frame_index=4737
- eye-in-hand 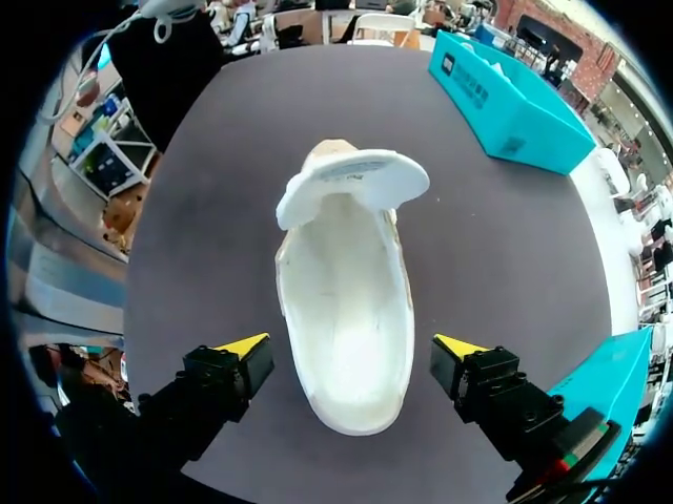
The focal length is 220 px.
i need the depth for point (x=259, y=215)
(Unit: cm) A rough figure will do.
About 26 centimetres from the camera.

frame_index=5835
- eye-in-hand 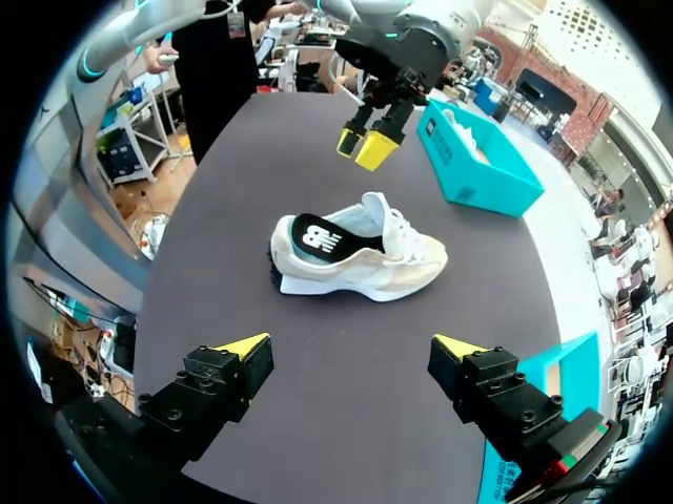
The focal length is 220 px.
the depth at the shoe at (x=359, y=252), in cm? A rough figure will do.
I'd estimate 26 centimetres.

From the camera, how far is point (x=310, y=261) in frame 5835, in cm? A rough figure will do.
Looks like 28 centimetres.

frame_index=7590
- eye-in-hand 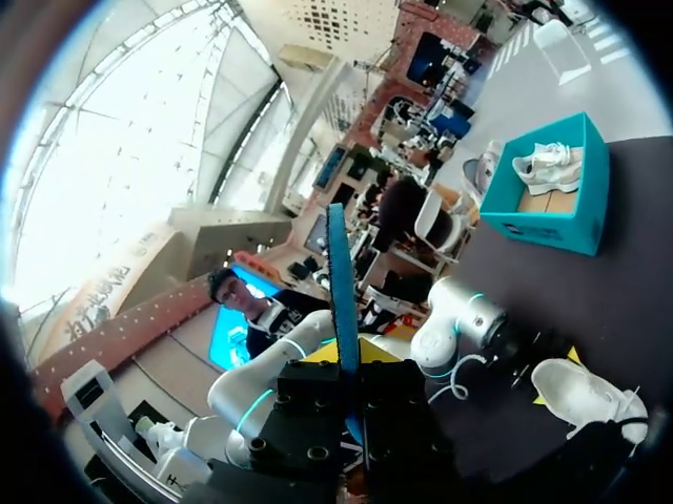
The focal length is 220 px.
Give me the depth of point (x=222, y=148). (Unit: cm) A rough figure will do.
565 centimetres.

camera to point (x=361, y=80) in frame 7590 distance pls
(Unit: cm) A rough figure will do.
I'd estimate 531 centimetres.

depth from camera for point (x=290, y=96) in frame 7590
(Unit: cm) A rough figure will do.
Approximately 637 centimetres.

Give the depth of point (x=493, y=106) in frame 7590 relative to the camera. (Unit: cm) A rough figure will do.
It's about 263 centimetres away.

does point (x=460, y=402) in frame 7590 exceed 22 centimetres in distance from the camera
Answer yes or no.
Yes.

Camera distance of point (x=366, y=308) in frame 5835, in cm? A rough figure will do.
Approximately 35 centimetres.

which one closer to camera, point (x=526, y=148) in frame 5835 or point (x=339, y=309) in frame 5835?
Going with point (x=339, y=309) in frame 5835.

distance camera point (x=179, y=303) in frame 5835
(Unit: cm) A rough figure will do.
29 centimetres.

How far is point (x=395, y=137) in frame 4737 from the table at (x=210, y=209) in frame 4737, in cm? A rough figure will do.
About 30 centimetres, straight-line.

